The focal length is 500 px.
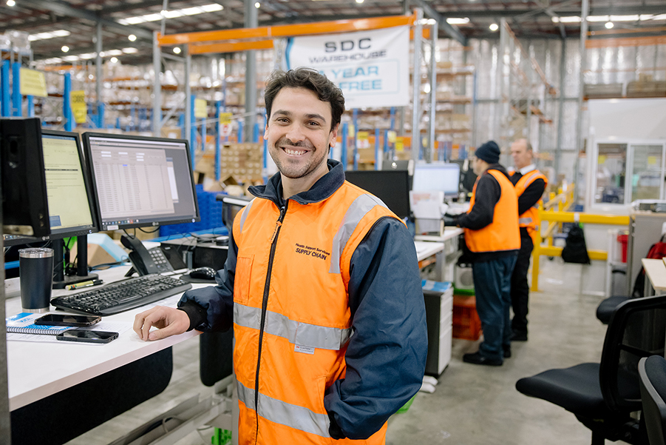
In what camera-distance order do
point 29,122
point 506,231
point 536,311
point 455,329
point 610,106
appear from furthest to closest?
point 610,106, point 536,311, point 455,329, point 506,231, point 29,122

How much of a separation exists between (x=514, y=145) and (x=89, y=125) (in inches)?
313

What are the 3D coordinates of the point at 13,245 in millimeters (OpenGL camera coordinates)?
(-1183, -85, -1867)

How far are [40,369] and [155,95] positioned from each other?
672 centimetres

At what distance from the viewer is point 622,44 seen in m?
11.0

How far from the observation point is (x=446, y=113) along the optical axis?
44.4ft

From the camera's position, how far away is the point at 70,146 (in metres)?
1.98

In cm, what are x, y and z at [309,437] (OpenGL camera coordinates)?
(-6, -58, -136)

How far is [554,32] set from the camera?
1540 cm

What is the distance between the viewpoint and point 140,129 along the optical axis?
13.7 m

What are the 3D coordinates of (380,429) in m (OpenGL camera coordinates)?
(0.13, -0.58, -1.41)

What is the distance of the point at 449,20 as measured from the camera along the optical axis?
46.8 feet

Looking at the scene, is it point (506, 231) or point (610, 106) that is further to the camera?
point (610, 106)

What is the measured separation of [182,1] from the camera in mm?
12836

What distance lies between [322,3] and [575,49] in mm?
8026

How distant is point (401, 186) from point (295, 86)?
2157 mm

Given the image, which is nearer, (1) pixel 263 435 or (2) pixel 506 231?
(1) pixel 263 435

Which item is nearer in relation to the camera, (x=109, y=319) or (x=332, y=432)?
(x=332, y=432)

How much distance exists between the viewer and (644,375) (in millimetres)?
1054

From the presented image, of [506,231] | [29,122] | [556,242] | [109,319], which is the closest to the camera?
[29,122]

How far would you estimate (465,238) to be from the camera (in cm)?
404

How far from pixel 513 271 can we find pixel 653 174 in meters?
5.17

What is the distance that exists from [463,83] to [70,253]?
15020mm
